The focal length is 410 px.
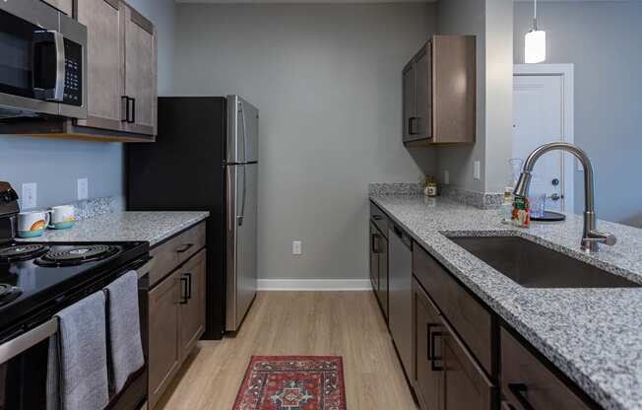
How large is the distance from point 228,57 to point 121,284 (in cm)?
286

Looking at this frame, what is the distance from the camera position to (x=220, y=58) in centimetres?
377

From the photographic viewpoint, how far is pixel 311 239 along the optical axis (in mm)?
3861

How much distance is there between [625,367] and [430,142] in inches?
93.0

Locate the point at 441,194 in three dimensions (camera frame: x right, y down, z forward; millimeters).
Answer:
(1055, -90, 3617)

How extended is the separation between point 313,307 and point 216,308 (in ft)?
3.03

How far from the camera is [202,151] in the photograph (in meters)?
2.72

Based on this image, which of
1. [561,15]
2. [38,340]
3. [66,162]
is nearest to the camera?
[38,340]

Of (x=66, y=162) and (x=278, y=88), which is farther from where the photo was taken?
(x=278, y=88)

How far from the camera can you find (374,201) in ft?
11.2

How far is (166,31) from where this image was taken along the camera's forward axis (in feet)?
11.6

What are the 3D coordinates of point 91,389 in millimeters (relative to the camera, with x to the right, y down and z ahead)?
(-659, 529, 1186)

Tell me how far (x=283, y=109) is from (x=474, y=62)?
173 cm

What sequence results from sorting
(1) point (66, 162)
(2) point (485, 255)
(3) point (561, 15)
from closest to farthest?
(2) point (485, 255)
(1) point (66, 162)
(3) point (561, 15)

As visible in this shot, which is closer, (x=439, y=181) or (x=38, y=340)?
(x=38, y=340)

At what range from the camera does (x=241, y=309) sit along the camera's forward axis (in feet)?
9.75

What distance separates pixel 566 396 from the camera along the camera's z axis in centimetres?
68

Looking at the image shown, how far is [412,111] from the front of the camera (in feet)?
11.1

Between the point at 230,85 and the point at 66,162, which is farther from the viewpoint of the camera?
the point at 230,85

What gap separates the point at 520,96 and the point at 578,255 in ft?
8.23

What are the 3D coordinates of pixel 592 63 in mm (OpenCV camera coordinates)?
(2318, -1207, 3533)

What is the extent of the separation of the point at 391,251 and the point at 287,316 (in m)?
1.07

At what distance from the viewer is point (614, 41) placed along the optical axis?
3531mm
